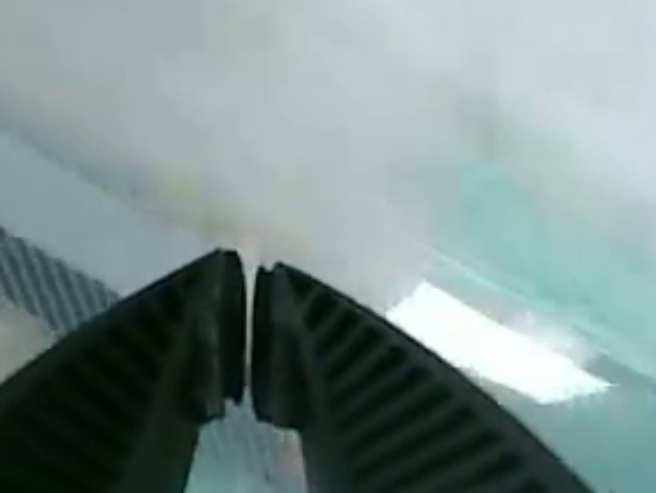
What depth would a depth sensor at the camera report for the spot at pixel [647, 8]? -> 149 mm
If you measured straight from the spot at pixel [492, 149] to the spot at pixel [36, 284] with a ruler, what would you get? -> 78 mm
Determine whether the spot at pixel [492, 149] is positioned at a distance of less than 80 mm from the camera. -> No
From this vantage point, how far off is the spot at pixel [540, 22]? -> 150 mm
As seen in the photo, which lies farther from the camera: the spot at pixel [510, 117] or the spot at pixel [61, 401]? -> The spot at pixel [510, 117]
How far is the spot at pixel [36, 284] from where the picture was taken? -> 176 mm
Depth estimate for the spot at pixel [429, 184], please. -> 165 mm
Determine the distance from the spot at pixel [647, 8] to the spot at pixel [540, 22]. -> 15 mm
